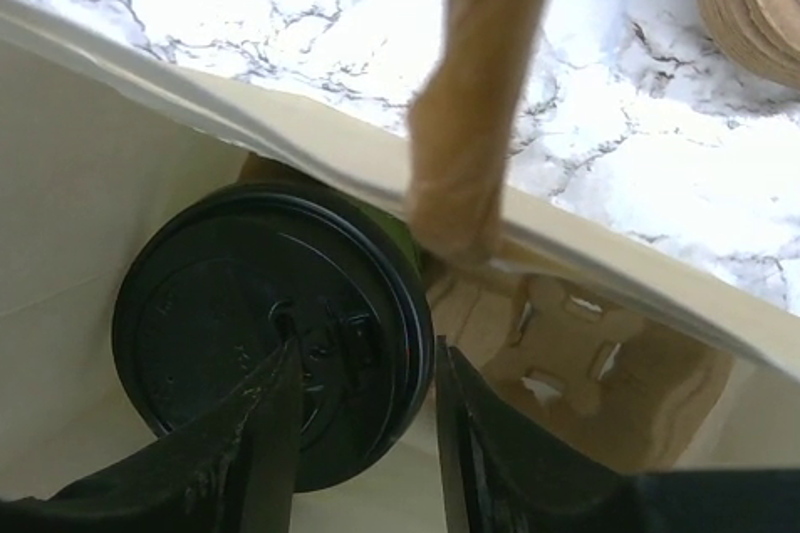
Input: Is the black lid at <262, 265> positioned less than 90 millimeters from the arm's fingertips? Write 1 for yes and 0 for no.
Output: 1
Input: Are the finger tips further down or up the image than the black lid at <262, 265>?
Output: down
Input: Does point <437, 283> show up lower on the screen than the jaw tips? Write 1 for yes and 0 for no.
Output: 0
